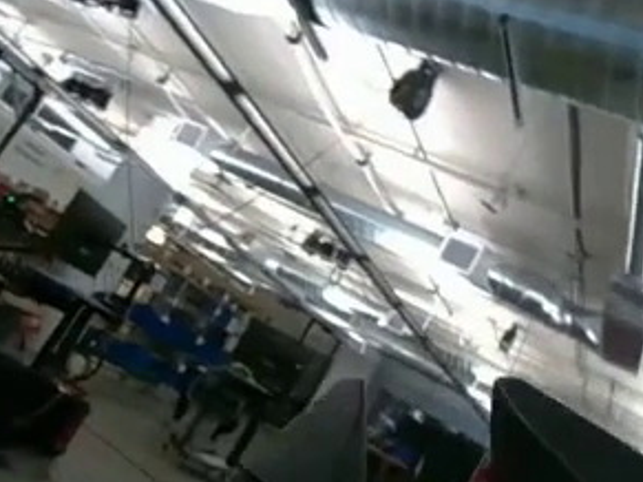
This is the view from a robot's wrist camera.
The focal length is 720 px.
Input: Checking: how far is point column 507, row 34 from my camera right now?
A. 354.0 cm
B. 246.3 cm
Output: B
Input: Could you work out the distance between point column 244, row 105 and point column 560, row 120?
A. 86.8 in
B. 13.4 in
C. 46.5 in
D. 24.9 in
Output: A
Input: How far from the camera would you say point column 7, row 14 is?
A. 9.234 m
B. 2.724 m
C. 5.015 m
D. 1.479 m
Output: C
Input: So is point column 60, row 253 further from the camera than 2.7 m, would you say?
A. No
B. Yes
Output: B
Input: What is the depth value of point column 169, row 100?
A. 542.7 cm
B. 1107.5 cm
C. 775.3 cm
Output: A
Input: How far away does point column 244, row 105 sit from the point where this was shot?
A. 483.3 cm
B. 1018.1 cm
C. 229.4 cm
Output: A
